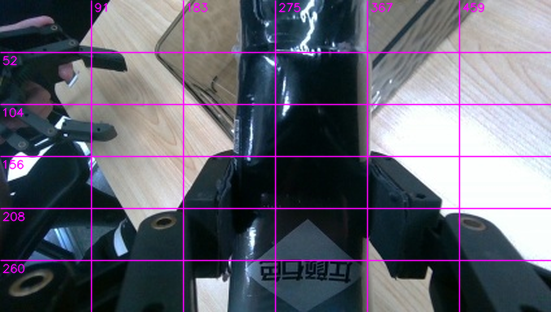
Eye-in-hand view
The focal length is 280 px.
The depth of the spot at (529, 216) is 18 cm.
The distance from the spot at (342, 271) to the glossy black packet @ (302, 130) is 4 cm.
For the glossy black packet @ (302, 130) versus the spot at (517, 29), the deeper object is the spot at (517, 29).
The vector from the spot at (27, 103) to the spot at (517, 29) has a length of 42 cm.
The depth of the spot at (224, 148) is 28 cm.
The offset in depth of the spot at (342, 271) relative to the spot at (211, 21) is -17 cm.
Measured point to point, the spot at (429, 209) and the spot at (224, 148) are 23 cm apart.
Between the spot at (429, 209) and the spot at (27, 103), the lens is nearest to the spot at (429, 209).
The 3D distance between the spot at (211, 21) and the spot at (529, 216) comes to 28 cm.
